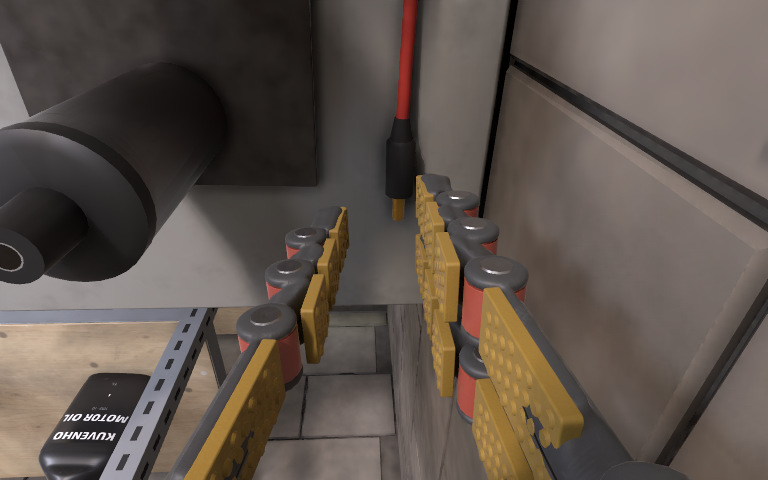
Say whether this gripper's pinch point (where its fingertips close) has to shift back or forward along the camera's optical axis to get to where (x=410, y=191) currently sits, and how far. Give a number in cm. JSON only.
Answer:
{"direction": "forward", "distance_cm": 8.9}

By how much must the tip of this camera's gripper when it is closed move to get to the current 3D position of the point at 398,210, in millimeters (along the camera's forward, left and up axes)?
(98, -10, 20)

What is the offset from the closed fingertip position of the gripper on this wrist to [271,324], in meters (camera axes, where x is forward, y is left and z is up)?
(-0.063, 0.026, -0.018)

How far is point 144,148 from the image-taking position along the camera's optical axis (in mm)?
155

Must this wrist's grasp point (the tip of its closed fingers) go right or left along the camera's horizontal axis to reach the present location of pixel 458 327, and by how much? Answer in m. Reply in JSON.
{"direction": "right", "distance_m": 0.022}

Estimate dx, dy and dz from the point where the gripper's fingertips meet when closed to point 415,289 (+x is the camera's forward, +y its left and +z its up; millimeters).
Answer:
(147, -24, -34)

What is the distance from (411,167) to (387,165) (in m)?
0.014

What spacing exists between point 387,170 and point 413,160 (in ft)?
0.053

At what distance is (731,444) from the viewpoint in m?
0.097

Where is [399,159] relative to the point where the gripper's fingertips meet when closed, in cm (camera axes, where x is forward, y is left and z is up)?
(7.5, -1.0, 4.7)

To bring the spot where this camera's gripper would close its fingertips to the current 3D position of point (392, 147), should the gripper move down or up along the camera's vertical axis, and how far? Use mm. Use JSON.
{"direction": "up", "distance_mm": 53}

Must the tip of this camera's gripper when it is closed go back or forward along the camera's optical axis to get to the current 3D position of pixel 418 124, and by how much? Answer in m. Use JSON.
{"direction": "forward", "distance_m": 0.082}

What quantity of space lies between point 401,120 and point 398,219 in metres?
0.062

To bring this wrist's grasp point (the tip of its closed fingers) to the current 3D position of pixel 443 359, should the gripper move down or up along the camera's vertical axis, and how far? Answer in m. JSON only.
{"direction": "down", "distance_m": 0.031}

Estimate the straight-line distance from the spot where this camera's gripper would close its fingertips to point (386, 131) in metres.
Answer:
0.106

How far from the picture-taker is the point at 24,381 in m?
0.791

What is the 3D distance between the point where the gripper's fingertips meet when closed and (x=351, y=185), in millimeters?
108

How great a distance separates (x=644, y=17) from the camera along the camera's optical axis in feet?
0.414

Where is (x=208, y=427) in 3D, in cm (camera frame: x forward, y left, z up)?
(7.9, 3.2, -3.4)

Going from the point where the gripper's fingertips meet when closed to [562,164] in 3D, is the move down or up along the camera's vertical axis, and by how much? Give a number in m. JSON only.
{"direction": "up", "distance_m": 0.033}
